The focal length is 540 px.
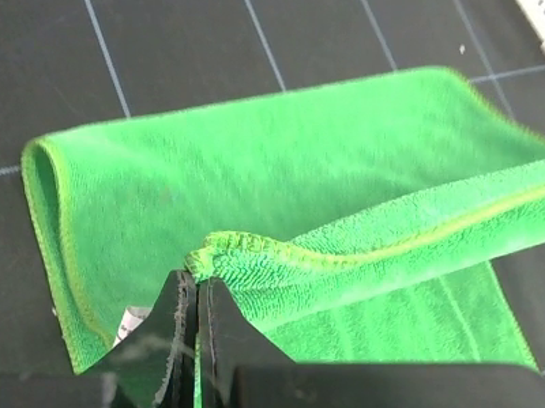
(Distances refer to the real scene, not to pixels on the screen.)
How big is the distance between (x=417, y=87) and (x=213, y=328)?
351 millimetres

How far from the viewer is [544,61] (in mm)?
512

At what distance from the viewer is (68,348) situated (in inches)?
9.22

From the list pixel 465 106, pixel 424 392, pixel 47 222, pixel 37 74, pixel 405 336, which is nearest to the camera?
pixel 424 392

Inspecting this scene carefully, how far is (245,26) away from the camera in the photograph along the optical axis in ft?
1.161

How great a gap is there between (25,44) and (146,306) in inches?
6.08

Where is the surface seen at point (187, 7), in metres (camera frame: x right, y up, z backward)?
(-0.054, 0.123, -0.336)

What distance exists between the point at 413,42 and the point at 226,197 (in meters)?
0.222

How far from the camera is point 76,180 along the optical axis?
0.259 meters

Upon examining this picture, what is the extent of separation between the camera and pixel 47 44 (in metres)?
0.281

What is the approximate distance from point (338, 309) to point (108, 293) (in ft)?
0.442

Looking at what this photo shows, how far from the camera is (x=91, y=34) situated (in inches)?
11.68

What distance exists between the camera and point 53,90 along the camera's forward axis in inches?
10.79

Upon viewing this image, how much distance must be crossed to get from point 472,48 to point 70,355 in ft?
1.306

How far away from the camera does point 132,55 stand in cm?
30.5

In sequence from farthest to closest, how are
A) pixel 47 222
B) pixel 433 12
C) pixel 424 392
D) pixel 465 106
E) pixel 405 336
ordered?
pixel 433 12 > pixel 465 106 > pixel 405 336 > pixel 47 222 > pixel 424 392

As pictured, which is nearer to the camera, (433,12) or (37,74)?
(37,74)

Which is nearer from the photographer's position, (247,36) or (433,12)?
(247,36)

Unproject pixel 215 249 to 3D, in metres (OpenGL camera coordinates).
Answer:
(-0.016, -0.012, -0.145)

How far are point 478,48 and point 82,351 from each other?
401 mm

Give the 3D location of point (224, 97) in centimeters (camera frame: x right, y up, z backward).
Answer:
(-3.0, 6.5, -32.7)

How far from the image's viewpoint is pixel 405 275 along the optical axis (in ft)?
0.678

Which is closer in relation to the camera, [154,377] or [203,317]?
[154,377]
